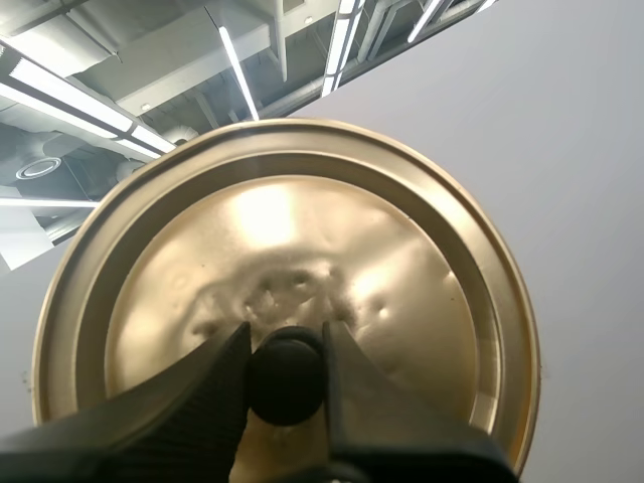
**Between the point at (441,120) and the point at (129,77), what's the distance?
[1] 2.67 meters
[2] 1.47 meters**
[1]

**What is the distance between the camera and the point at (78,120)?
[1] 1.49 meters
[2] 1.01 meters
[3] 3.25 meters
[4] 2.20 meters**
[4]

**I'd like the distance from the camera to the point at (525,213).
[1] 0.70 meters
[2] 0.34 meters**
[2]

**Could you check if the point at (25,244) is closer to the camera than 2 meters?
[1] No
[2] Yes**
[1]

**How far back from the lens is the point at (441,120)?
[1] 0.17 meters
[2] 0.35 meters
[3] 1.46 meters
[4] 0.71 meters**
[2]

